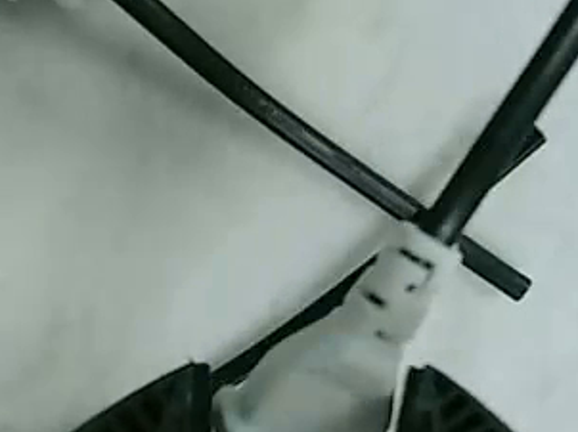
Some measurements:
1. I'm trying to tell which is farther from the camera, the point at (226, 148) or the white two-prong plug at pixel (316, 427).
the point at (226, 148)
